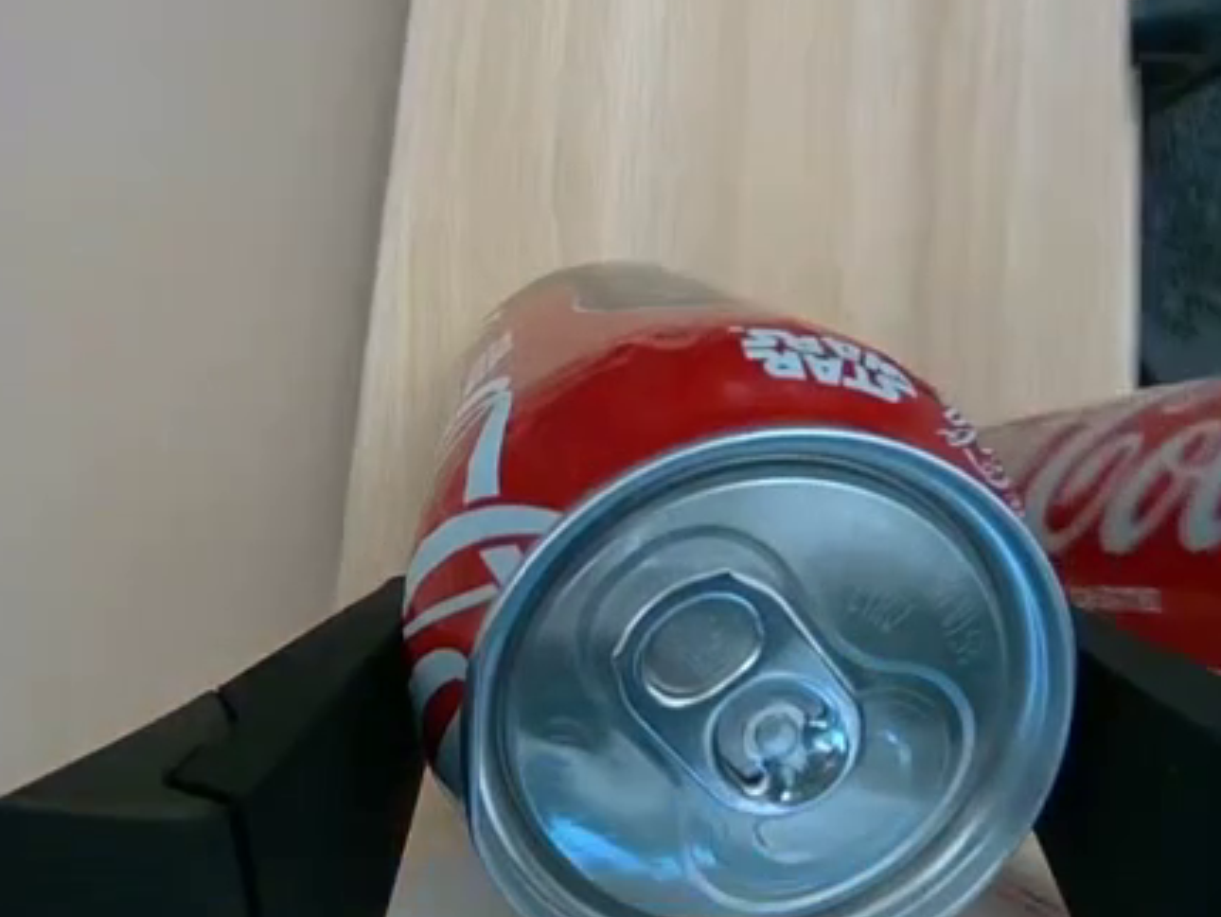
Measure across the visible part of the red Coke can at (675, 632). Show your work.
Actual span: about 6.3 cm
Edges: (418, 547), (1057, 760)
Apparent span = sqrt((1057 - 418)^2 + (760 - 547)^2) = 674 px
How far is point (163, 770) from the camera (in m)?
0.061
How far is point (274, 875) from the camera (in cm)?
6.5
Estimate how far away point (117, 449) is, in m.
0.217
